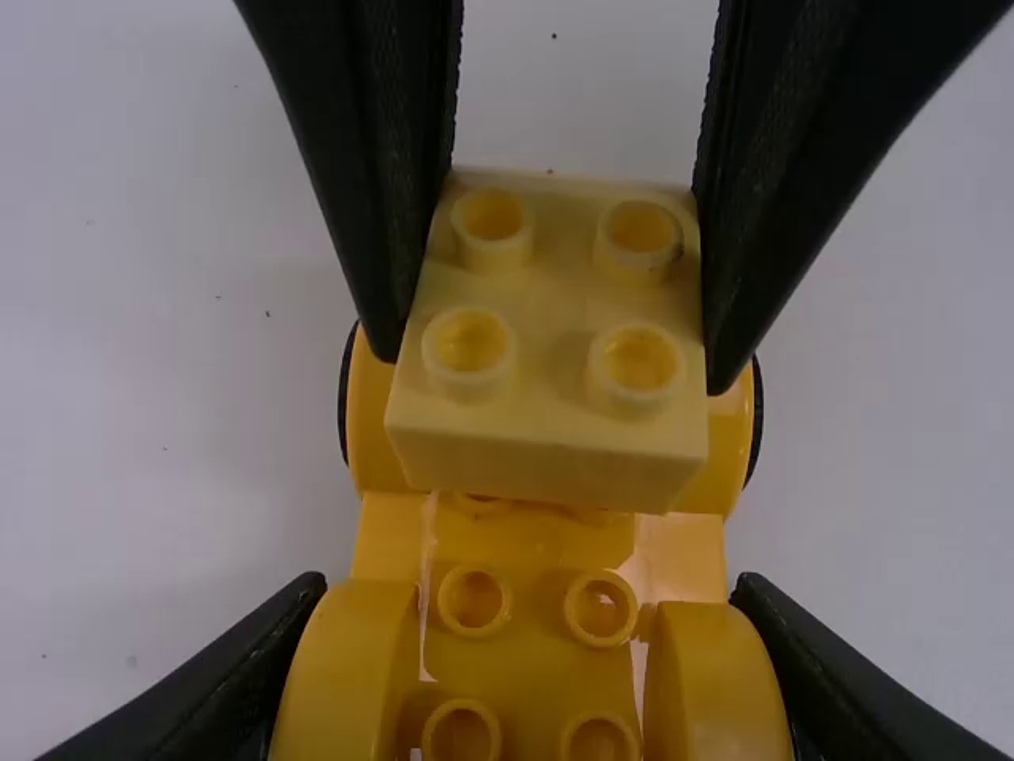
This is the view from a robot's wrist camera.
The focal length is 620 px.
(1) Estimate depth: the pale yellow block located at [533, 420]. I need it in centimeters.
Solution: 6.6 cm.
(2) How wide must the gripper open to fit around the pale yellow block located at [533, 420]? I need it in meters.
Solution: 0.034 m.
